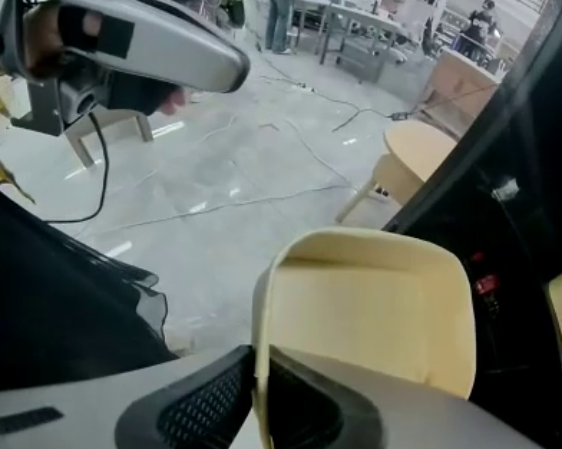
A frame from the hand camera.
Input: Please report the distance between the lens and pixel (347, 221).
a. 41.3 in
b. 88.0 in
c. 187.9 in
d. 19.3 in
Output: a
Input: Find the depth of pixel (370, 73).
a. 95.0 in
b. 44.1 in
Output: a
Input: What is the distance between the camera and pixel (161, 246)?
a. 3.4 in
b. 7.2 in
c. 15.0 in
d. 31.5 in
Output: d
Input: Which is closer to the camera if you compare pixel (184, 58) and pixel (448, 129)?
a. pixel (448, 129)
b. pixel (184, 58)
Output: b
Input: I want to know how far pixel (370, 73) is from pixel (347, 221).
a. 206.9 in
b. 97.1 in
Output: b
